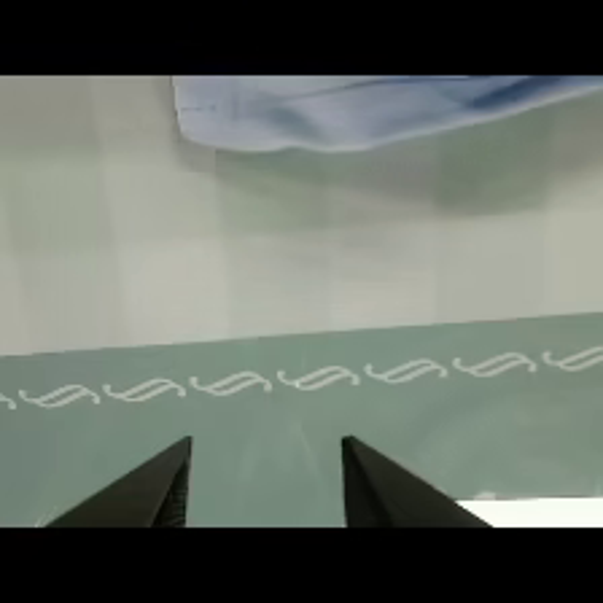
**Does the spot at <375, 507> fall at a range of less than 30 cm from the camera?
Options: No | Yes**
Yes

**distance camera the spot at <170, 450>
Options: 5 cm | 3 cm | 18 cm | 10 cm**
18 cm

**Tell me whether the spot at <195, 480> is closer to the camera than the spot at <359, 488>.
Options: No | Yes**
No

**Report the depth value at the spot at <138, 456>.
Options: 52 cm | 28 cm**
28 cm

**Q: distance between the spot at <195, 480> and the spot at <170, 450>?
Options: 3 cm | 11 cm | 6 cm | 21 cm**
11 cm

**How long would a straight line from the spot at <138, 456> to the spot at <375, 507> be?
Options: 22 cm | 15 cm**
15 cm

